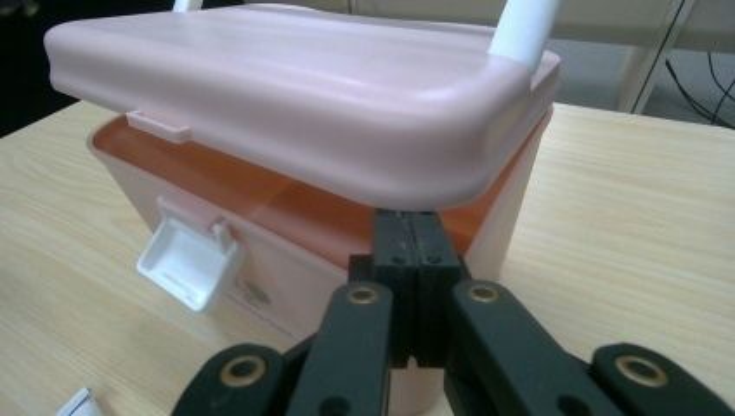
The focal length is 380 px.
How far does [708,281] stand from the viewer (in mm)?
253

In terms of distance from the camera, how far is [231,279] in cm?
15.8

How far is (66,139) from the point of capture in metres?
0.454

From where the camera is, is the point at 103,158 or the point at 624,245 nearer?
the point at 103,158

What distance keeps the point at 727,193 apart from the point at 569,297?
189 mm

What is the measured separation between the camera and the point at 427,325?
3.05 inches

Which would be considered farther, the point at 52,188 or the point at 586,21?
the point at 586,21

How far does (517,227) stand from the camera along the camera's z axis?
0.981ft

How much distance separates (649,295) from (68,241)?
457mm

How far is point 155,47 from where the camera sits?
0.474 ft

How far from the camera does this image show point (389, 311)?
67mm

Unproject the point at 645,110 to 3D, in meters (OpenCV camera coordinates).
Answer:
(1.121, -0.399, 1.494)

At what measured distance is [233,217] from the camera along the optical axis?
0.148 m

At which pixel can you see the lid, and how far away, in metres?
(304, 85), 0.095 metres

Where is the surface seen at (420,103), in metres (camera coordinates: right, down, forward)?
(0.012, -0.024, 0.086)

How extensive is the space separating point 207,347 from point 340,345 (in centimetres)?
22.8

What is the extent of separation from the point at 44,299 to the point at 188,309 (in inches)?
4.54

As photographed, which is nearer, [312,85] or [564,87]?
[312,85]
